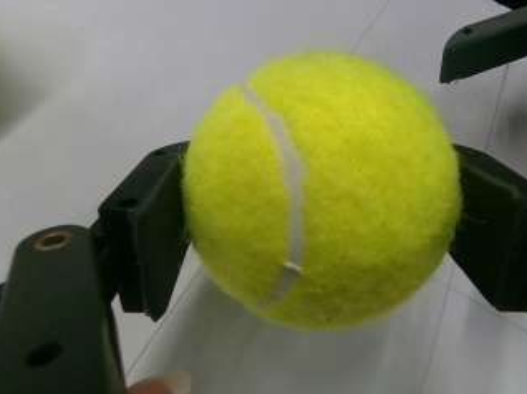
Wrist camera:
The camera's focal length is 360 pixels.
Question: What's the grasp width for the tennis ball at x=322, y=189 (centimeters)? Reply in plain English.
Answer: To grasp the tennis ball at x=322, y=189, the gripper must open about 6.6 cm.

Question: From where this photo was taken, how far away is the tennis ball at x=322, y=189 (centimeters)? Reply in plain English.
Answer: The scene depth at the tennis ball at x=322, y=189 is 7.3 cm.

